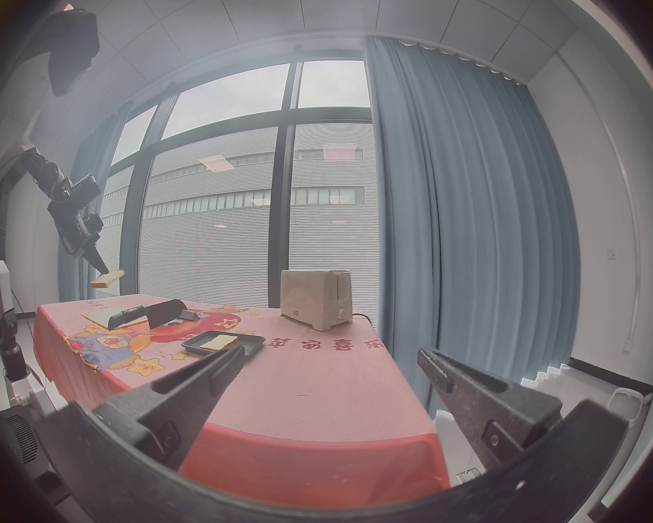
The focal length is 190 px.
lens-to-spot at pixel (390,254) distance: 849 mm.
depth to the dark tray at (248,341): 381 mm.
the cream toaster at (317,298) depth (from camera): 491 mm.
the spot at pixel (349,255) camera depth: 1029 mm.
